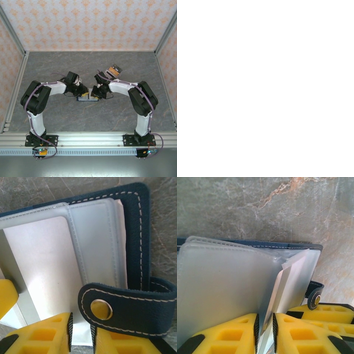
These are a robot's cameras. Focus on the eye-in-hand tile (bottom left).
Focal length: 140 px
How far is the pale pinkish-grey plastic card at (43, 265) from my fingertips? Around 4.2 cm
